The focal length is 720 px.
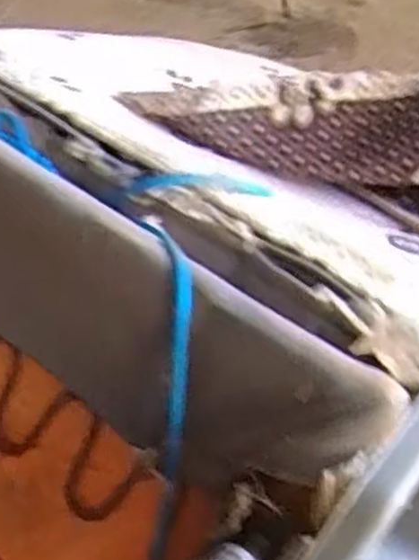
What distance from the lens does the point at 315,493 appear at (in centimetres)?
26.3

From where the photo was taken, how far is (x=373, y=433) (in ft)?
0.884

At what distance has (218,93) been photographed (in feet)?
1.721

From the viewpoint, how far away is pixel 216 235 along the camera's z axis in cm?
37.6

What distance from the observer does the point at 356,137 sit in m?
0.536

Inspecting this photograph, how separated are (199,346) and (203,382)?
0.015 meters

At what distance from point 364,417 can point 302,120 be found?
0.311 meters

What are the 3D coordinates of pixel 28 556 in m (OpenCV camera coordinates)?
(-0.096, 0.145, 0.355)

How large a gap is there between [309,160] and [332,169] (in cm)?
1.7

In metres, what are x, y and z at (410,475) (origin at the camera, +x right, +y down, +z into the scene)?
(0.077, 0.075, 0.271)

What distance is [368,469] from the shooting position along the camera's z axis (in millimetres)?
263

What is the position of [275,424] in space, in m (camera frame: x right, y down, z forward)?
(0.026, 0.057, 0.281)

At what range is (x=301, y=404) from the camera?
0.916 feet

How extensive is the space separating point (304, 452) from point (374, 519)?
0.118 feet

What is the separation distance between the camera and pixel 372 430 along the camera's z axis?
269 mm

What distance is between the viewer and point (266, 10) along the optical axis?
1362 mm

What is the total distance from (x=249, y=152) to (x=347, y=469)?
1.031 feet

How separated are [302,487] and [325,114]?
0.326 meters
